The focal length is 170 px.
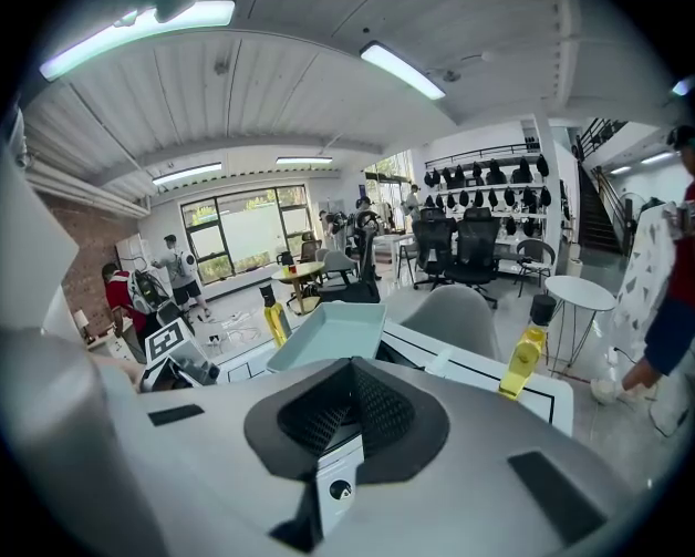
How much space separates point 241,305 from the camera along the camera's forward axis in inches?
117.44

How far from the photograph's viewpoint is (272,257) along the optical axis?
14.814 feet

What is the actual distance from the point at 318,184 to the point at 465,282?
4.582 meters

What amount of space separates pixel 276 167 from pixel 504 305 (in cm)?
522.5

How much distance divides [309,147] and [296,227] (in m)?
2.470

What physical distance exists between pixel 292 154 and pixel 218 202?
7.378 ft

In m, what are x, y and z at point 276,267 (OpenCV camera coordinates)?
(-1.963, -0.300, 4.392)

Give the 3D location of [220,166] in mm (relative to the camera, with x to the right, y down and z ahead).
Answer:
(-2094, -1826, 2048)

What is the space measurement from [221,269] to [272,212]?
208.1 centimetres

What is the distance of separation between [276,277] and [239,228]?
10.874 ft

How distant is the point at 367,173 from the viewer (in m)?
4.863

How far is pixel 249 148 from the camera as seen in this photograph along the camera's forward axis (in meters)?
2.075

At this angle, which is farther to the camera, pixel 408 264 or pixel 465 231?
pixel 408 264

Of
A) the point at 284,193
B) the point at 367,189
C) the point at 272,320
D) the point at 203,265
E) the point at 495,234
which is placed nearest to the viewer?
the point at 272,320

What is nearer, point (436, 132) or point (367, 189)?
point (436, 132)

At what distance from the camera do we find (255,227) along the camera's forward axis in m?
4.102

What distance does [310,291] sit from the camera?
2.177 m

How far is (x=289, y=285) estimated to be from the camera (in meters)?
3.612

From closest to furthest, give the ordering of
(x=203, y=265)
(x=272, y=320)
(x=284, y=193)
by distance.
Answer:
1. (x=272, y=320)
2. (x=203, y=265)
3. (x=284, y=193)

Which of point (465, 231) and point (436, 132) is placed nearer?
point (465, 231)

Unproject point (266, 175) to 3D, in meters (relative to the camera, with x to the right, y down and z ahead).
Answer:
(-2.114, -2.653, 3.669)

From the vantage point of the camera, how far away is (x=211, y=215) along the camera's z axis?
3.417 m

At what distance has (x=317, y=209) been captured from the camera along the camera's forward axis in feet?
14.819
